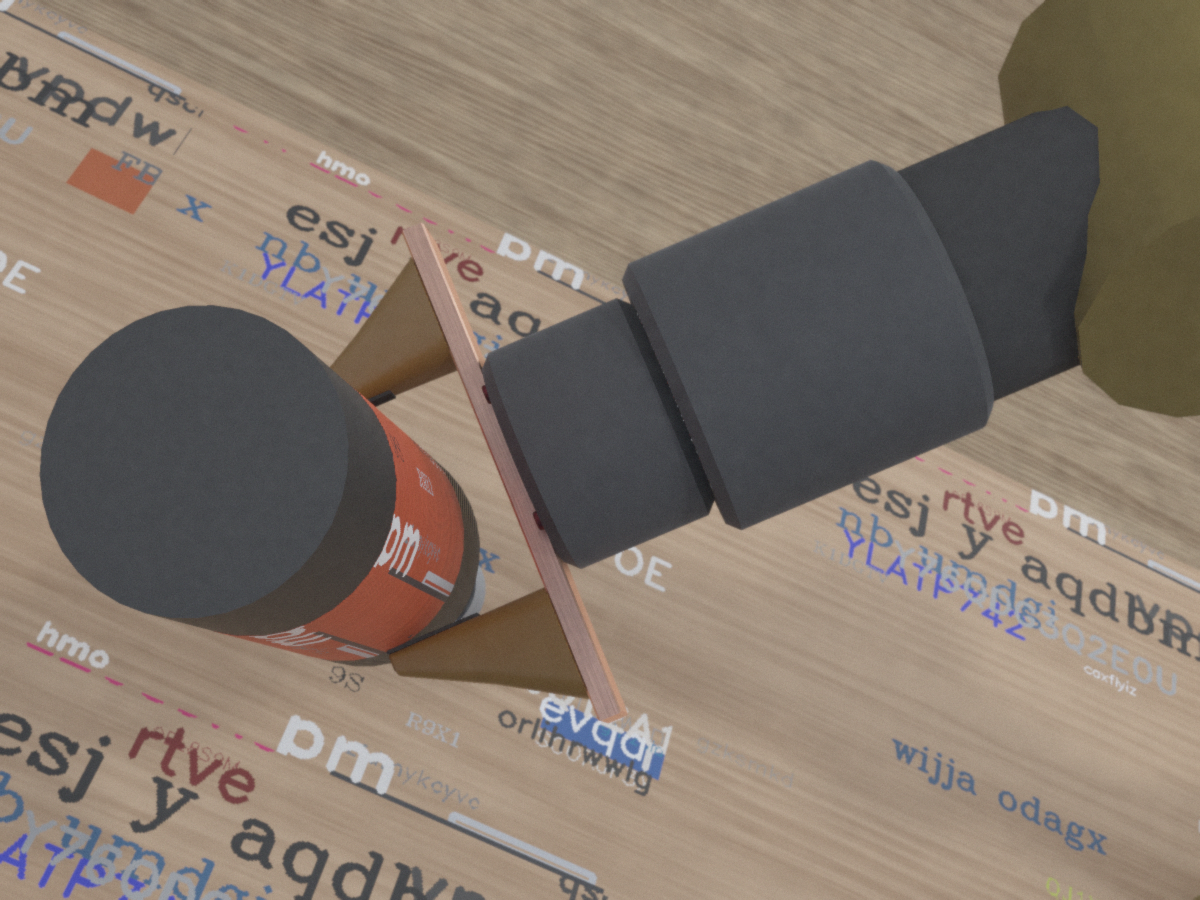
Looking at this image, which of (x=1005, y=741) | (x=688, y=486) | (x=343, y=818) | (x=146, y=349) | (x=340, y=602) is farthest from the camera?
(x=1005, y=741)

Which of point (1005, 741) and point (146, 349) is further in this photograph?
point (1005, 741)

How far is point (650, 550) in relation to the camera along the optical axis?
83.1 centimetres

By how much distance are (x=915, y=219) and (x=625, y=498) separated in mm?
94

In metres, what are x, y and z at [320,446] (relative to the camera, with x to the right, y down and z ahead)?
(-0.052, -0.001, 0.333)

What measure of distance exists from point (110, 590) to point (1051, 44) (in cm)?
26.2

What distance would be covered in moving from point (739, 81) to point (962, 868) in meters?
1.89

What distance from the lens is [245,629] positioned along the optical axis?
1.166 feet

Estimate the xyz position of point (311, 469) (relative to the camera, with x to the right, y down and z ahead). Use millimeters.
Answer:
(-54, 4, 333)

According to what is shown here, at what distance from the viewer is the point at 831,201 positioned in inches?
16.62

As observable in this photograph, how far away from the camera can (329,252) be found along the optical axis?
865mm

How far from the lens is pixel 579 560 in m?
0.43

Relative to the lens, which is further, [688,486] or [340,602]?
[688,486]

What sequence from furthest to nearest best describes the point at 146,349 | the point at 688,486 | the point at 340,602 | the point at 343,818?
1. the point at 343,818
2. the point at 688,486
3. the point at 340,602
4. the point at 146,349

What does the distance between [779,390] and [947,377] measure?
40mm

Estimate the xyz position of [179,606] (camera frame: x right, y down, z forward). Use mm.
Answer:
(-78, 29, 331)

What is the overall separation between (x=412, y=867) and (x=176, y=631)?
0.13 meters

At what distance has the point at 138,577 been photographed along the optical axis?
33.2cm

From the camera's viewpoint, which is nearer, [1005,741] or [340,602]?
[340,602]

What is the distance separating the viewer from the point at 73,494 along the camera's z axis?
13.26 inches

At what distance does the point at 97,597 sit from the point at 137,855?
0.360 ft

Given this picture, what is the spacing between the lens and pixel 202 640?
71.3 cm

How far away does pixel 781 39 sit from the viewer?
8.692ft
